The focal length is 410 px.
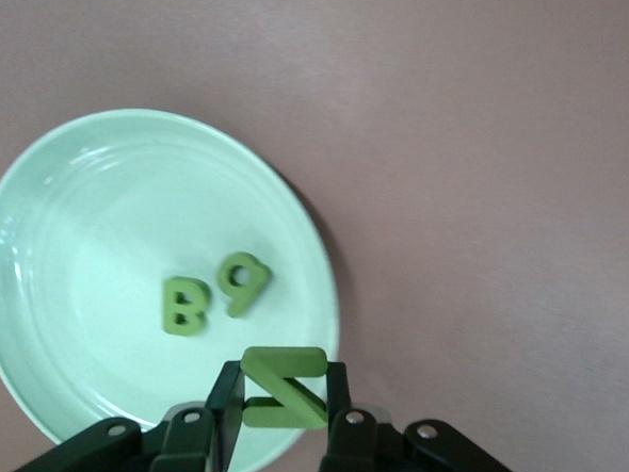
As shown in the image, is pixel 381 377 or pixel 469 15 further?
pixel 381 377

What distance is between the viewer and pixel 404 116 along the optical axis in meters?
0.199

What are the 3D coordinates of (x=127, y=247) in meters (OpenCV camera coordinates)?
(-0.104, 0.007, 0.228)

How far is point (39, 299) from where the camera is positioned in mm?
236

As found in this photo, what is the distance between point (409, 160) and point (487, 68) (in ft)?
0.174

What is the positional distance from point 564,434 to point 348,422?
0.161m

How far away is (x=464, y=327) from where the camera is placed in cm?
21.0

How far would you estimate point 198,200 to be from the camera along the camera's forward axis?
21.7 centimetres

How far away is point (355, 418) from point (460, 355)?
115 mm

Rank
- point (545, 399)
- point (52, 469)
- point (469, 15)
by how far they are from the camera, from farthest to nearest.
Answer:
1. point (545, 399)
2. point (469, 15)
3. point (52, 469)

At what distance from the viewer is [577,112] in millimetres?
188

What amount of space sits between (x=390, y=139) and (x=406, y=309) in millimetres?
86

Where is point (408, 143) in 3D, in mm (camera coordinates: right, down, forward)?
(45, -45, 201)

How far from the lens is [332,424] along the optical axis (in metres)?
0.117

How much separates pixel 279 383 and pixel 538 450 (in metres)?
0.158

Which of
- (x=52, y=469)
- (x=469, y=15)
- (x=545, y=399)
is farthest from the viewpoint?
(x=545, y=399)

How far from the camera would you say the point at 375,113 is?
201 mm

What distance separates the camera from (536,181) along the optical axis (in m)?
0.194

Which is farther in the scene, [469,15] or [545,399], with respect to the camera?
[545,399]

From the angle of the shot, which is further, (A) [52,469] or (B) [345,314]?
(B) [345,314]

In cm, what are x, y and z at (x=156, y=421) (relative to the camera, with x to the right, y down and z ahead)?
(-9.3, 10.9, 23.8)

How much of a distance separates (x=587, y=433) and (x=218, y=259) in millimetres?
211

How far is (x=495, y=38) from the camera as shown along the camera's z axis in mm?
188
